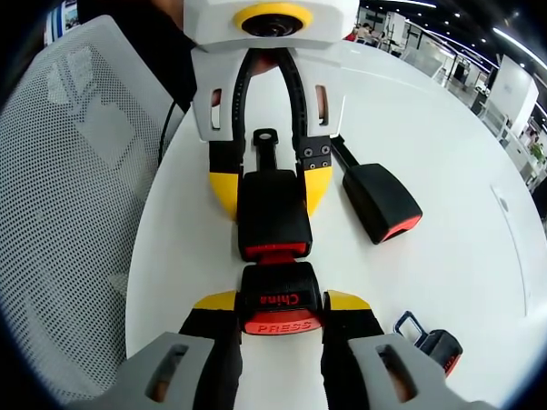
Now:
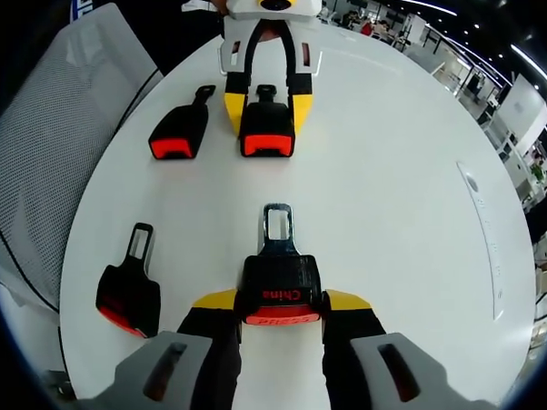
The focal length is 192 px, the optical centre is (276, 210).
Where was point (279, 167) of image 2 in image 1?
[393, 248]
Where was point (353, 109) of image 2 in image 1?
[416, 154]
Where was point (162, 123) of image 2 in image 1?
[243, 204]
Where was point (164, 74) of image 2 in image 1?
[183, 107]
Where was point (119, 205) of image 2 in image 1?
hidden
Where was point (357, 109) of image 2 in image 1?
[419, 152]
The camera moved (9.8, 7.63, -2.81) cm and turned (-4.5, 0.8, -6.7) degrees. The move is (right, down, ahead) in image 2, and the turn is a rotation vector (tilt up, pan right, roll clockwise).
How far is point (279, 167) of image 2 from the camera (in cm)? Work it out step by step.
Same point in image 1: (393, 248)
Lens distortion: too large to triangulate
Depth ≈ 18.2 cm
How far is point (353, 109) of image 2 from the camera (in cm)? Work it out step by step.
Same point in image 1: (416, 154)
Lens distortion: too large to triangulate
Depth ≈ 24.4 cm
